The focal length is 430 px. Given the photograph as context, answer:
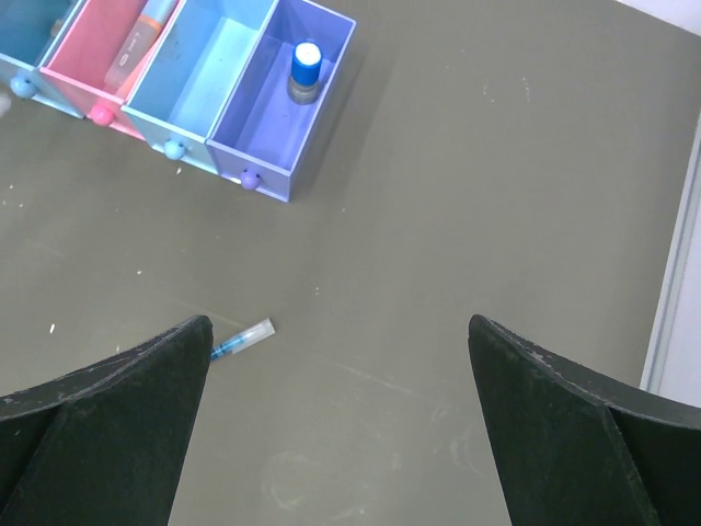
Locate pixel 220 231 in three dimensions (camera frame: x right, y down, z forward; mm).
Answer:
(-127, -34, 419)

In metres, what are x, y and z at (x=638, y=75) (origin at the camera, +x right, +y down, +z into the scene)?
(0.343, -0.228, 0.506)

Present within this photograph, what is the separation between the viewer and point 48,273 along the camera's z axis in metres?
0.395

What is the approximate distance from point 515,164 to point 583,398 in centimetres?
43.2

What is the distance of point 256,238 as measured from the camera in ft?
1.385

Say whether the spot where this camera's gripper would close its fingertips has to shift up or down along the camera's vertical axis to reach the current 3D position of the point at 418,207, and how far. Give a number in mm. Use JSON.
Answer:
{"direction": "up", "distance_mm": 81}

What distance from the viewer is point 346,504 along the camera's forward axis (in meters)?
0.388

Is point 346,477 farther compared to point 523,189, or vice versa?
point 523,189

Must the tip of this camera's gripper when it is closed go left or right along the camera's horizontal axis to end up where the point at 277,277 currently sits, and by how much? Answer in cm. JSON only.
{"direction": "left", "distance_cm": 6.7}

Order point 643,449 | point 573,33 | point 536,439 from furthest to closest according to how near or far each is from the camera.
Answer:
point 573,33 → point 536,439 → point 643,449

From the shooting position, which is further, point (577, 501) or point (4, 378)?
point (4, 378)

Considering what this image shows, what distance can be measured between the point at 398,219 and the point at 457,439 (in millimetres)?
223

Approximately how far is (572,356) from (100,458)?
0.452 m

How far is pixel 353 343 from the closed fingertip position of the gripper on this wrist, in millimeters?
271

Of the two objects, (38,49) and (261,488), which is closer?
(261,488)

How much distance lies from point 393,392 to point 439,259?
14.0cm

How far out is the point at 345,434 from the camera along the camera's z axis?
0.399 m

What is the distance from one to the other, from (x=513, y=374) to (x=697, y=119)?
578 mm

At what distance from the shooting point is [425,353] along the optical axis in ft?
1.378

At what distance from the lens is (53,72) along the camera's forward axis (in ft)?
1.153

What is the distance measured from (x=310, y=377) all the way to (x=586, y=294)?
30.0 cm

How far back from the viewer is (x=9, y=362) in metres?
0.379

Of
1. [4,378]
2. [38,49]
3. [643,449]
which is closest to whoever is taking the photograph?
[643,449]

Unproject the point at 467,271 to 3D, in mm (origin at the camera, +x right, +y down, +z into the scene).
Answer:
(119, 5, 439)

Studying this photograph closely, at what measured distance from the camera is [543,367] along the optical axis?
96 mm

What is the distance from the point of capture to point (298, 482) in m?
0.387

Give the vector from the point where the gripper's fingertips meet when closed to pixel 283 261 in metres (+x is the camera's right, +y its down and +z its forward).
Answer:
(-0.062, -0.025, 0.272)
